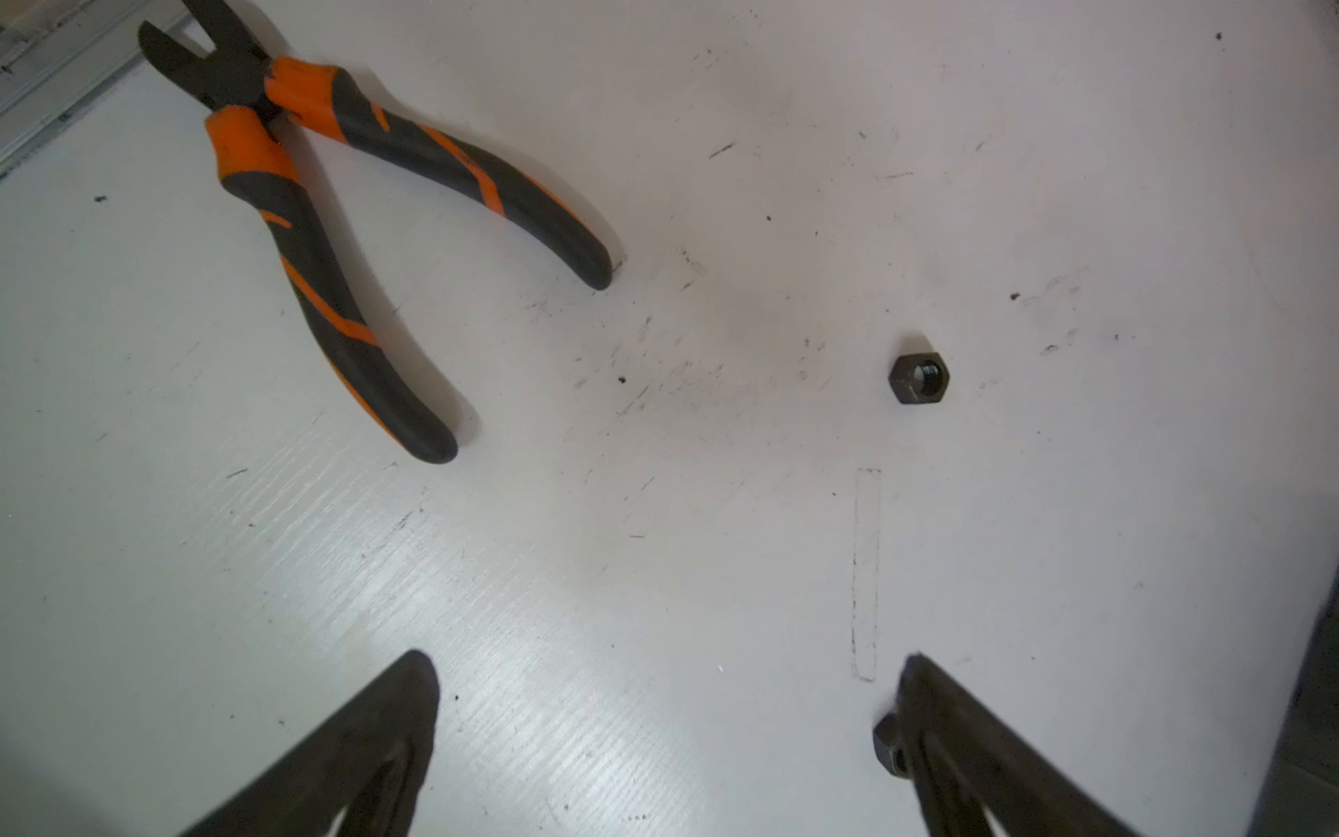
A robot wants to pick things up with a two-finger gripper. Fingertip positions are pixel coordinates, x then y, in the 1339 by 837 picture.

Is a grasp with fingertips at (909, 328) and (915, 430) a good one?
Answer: Yes

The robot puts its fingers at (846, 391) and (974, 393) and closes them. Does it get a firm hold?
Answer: Yes

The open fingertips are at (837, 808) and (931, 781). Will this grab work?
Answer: No

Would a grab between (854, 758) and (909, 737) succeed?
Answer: Yes

